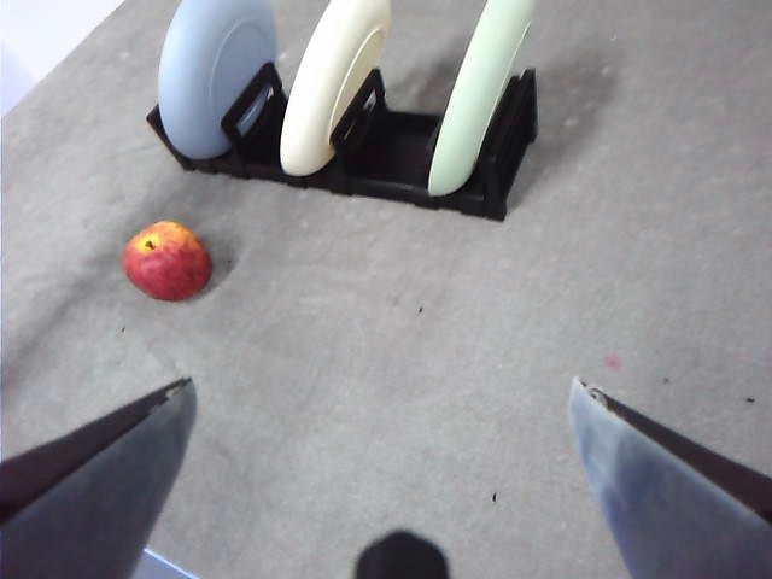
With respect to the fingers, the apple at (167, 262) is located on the left.
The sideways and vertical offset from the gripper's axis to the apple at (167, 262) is 21 cm left and 9 cm down.
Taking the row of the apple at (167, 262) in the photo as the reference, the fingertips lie below it.
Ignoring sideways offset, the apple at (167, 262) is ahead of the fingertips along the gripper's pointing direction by 36 cm.
